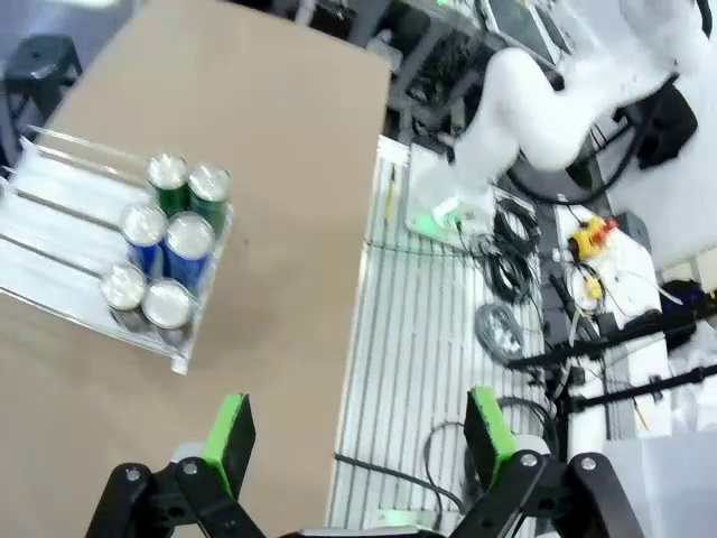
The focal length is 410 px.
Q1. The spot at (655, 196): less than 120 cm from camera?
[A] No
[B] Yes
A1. A

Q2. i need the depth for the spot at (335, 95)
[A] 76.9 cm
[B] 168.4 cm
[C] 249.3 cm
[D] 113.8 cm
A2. A

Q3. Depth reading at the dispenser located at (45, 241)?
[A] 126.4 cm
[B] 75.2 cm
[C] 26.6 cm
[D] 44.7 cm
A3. D

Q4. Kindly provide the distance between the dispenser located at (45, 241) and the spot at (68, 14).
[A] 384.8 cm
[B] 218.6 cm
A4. B

